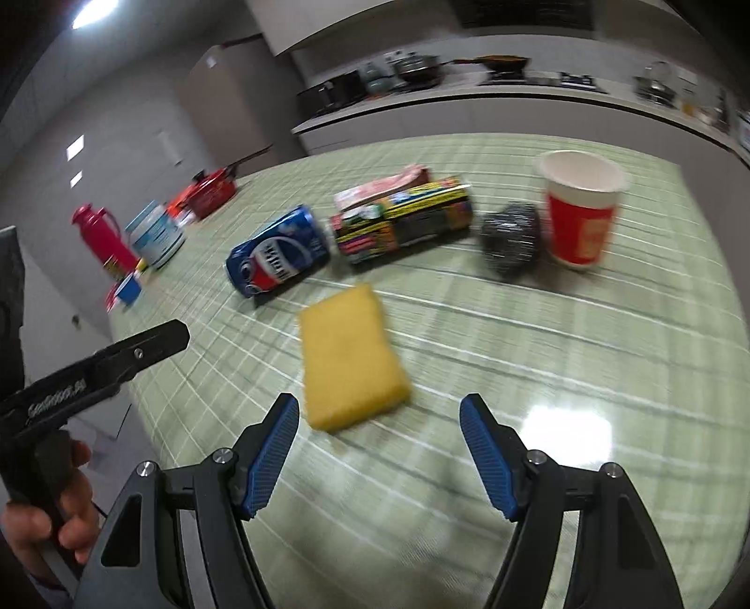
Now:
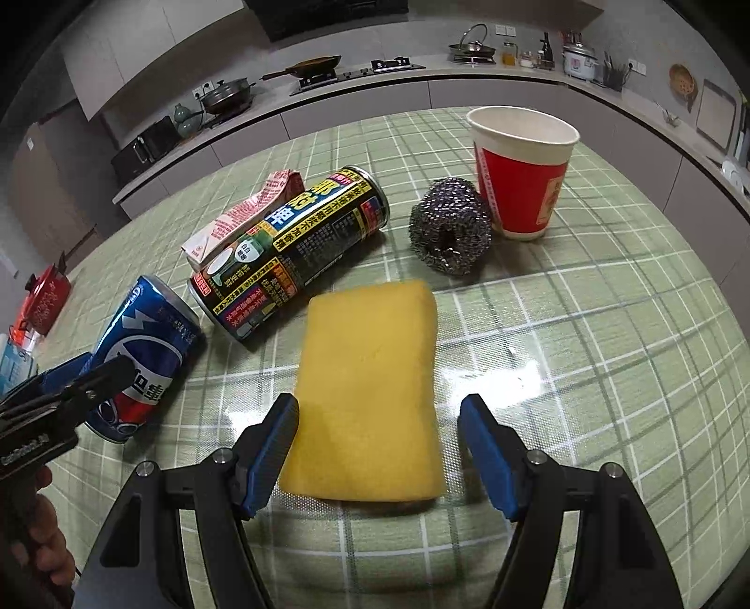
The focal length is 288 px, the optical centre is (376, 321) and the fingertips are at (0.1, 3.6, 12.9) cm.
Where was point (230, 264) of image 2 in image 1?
[358, 216]
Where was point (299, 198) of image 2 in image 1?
[418, 188]
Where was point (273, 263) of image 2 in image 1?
[384, 224]
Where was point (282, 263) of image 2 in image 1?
[390, 226]
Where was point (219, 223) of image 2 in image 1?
[362, 189]
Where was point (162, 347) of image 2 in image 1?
[299, 252]
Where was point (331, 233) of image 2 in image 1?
[426, 218]
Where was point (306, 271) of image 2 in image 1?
[404, 236]
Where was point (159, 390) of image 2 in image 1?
[286, 275]
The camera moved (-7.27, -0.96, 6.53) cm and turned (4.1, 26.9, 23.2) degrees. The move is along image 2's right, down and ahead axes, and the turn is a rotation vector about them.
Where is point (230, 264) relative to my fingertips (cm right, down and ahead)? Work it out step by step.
In image 1: (358, 216)
Lens distortion: too large to triangulate
Estimated depth ≈ 13.5 cm
Right of the camera ≈ -7.6 cm
Down from the camera ≈ -3.0 cm
Offset = (right, down, depth) - fingertips = (-7.6, -3.0, 13.5) - (0.1, 3.6, 12.9) = (-7.7, -6.6, 0.6) cm
Would closing now pinch that exact spot? no
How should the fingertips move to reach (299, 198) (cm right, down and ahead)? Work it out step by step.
In image 1: (418, 188)
Lens distortion: small
Without the rotation = (418, 188) rotated by (-4.1, -26.9, -23.2) degrees = (227, 224)
Disparity in x = 227 - 299 = -72 px
Pixels from centre = 227 - 376 = -149 px
Depth = (focal length · move right - pixels from centre · move ahead) / disparity = (288 · (-7.27) - (-149) · 6.53) / (-72) = (-2093.76 - (-972.97)) / (-72) = -1120.79 / (-72) = 15.6 cm
Right of the camera ≈ -4.6 cm
Down from the camera ≈ -7.3 cm
Offset = (right, down, depth) - fingertips = (-4.6, -7.3, 15.6) - (0.1, 3.6, 12.9) = (-4.7, -10.9, 2.7) cm
Would closing now pinch that exact spot? no
